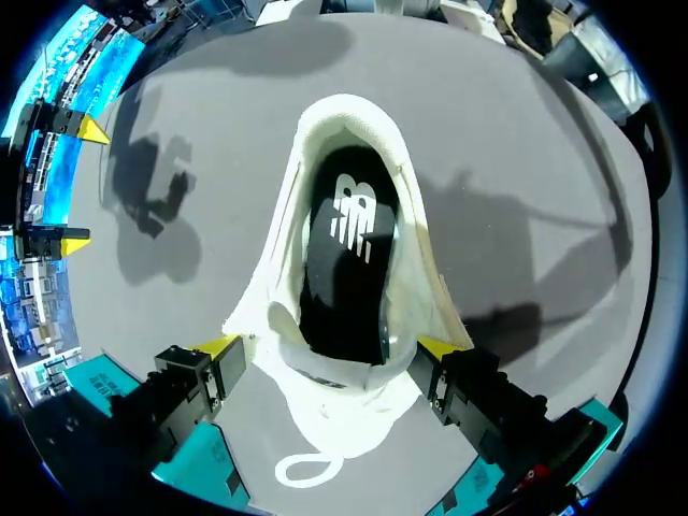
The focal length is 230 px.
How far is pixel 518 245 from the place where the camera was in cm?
17.8

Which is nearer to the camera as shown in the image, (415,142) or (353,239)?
(353,239)

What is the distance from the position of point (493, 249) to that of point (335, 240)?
0.507ft

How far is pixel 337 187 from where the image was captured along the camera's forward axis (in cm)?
15.2

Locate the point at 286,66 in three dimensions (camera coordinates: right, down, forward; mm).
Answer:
(-59, -226, 193)

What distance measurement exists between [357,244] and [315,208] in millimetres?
39

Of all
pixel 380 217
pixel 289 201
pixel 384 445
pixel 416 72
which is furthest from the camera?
pixel 384 445

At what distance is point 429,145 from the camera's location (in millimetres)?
184

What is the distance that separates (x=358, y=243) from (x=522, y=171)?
0.20 metres

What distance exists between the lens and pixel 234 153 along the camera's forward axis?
0.676 feet

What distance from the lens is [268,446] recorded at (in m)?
0.23

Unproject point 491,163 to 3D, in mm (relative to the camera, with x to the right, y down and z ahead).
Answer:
(157, -94, 176)

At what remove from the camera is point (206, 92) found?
0.21 meters

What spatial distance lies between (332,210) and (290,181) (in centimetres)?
4.9

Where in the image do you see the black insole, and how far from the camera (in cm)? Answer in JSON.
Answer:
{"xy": [349, 247], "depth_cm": 15.9}

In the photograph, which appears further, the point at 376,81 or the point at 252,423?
the point at 252,423

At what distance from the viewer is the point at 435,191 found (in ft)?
0.61

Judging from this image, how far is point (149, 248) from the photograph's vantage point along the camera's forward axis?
0.23 meters
